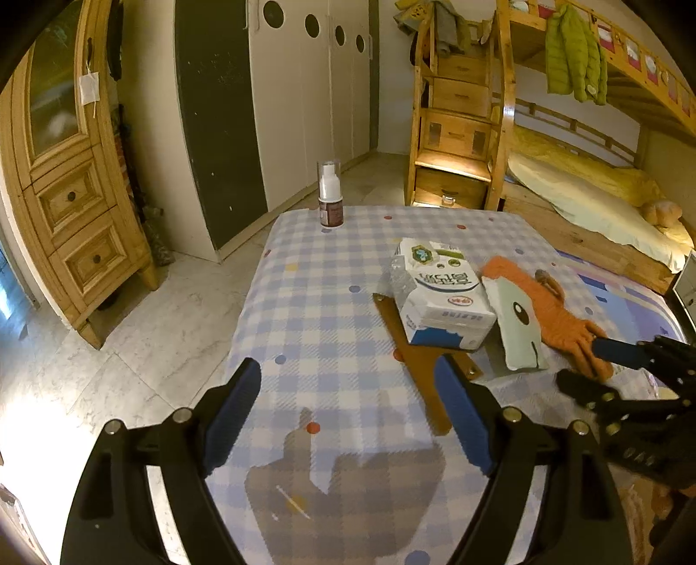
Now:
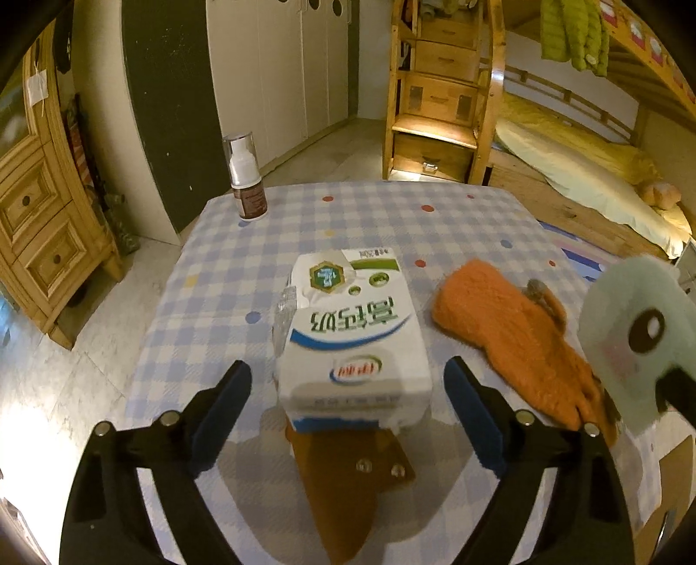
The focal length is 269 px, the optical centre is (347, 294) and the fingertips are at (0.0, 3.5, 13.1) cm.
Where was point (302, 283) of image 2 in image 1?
[408, 255]
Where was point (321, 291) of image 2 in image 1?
[419, 262]
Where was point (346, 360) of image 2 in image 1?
[453, 296]
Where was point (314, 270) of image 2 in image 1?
[414, 249]
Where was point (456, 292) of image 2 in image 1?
[489, 275]
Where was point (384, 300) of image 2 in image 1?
[460, 273]
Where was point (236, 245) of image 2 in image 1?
[324, 245]
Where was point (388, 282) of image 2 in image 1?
[460, 265]
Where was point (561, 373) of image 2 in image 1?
[564, 325]
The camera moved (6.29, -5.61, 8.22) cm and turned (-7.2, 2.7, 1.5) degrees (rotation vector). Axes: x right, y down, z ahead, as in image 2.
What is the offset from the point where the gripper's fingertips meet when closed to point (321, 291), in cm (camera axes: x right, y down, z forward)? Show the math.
Same point in image 1: (419, 262)
Lens distortion: small
Without the rotation = (419, 262) rotated by (7.2, -2.7, -1.5) degrees = (406, 226)
Parallax in x = 406 - 321 = 85 px
Pixels from centre = 406 - 347 = 59 px
Depth = (focal length * move right - pixels from centre * move ahead) / parallax = (269 * 6.29 - 59 * 8.22) / 85 = (1692.01 - 484.98) / 85 = 1207.03 / 85 = 14.2 cm
Right of the camera = (x - centre x) * depth / focal length = (321 - 347) * 14.2 / 269 = -1.4 cm
Down from the camera = (y - centre y) * depth / focal length = (291 - 294) * 14.2 / 269 = -0.2 cm
Offset = (right, down, depth) - fingertips = (-1.4, -0.2, 14.2) - (0.0, 3.5, 13.1) = (-1.4, -3.7, 1.1) cm
Would the fingertips close on that exact spot? no
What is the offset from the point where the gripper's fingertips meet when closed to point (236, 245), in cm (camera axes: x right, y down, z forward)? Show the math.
Same point in image 1: (324, 245)
Lens distortion: too large to triangulate
Depth by eye ≈ 24.4 cm
Right of the camera ≈ -10.8 cm
Down from the camera ≈ -4.8 cm
Offset = (right, down, depth) - fingertips = (-10.8, -4.8, 24.4) - (0.0, 3.5, 13.1) = (-10.8, -8.3, 11.3) cm
Would the fingertips close on that exact spot? no
